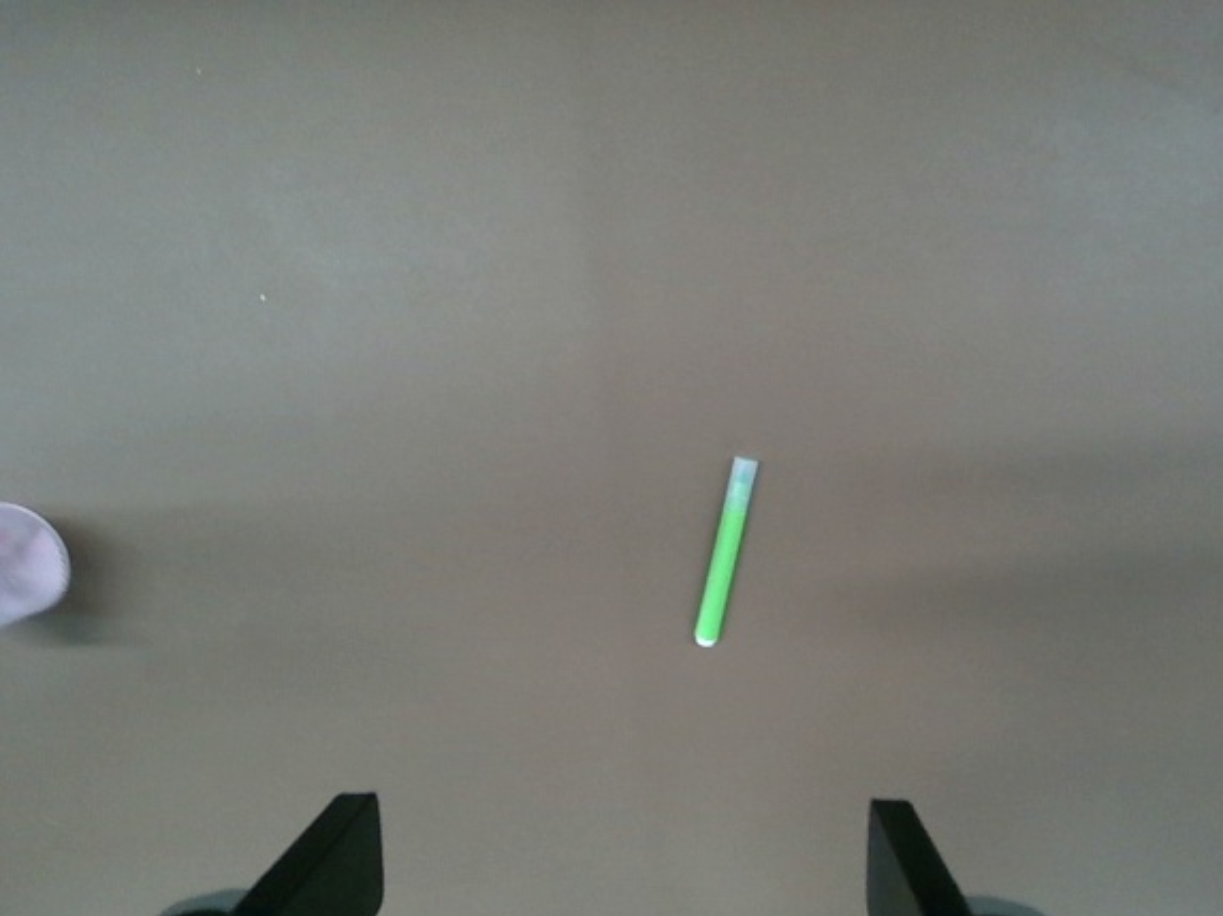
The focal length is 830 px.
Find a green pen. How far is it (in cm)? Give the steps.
Pixel: (741, 470)
Edges: (704, 646), (747, 457)
Span in the image = √((747 − 704)² + (646 − 457)²) = 194 px
True span ≈ 13.4 cm
Distance = focal length × true span ÷ span in the image = 830 × 13.4 ÷ 194 = 57.3 cm
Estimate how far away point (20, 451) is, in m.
0.562
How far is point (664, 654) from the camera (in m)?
0.582
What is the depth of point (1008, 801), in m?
0.601
